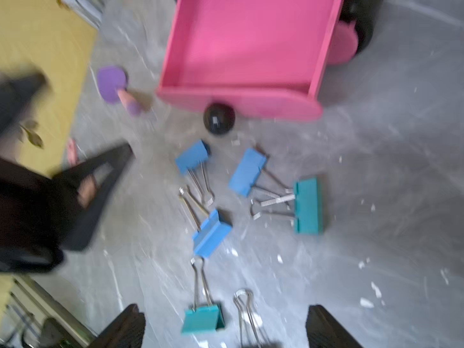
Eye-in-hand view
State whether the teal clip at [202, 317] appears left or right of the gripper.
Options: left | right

left

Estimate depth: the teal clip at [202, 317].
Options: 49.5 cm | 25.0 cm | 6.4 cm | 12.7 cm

25.0 cm

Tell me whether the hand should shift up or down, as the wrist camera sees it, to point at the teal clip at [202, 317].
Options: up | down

down

